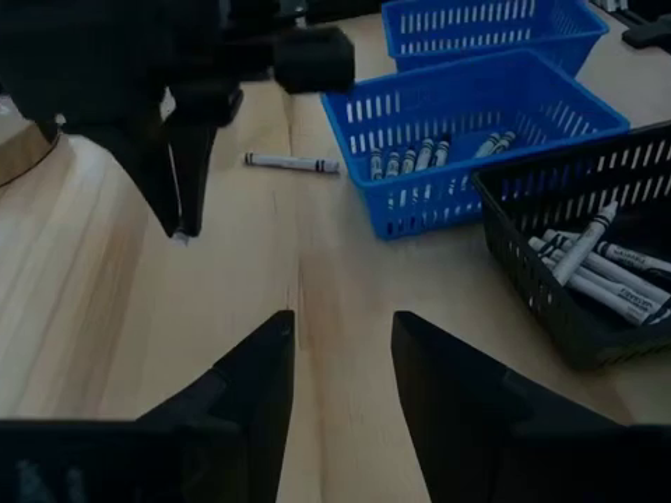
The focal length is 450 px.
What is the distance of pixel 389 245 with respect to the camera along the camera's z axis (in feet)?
0.944

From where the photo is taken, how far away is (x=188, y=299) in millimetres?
273

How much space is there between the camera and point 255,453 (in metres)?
0.059

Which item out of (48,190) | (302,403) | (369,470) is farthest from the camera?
(48,190)

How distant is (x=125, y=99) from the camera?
159 mm

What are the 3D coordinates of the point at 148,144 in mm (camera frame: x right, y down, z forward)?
(-86, -49, 204)

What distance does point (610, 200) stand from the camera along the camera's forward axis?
275mm

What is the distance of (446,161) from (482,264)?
94mm

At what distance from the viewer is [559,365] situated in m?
0.222

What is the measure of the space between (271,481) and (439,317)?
0.186 m

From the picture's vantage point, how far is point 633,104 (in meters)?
0.361

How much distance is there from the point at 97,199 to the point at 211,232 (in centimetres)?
11.9

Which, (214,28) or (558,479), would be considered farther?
(214,28)

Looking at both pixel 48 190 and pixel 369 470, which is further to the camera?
pixel 48 190

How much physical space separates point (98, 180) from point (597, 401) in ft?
1.251

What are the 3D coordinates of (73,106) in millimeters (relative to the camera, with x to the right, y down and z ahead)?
(-95, -52, 157)

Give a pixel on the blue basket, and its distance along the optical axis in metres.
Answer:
(470,126), 0.345 metres

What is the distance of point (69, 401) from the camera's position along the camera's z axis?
232 mm
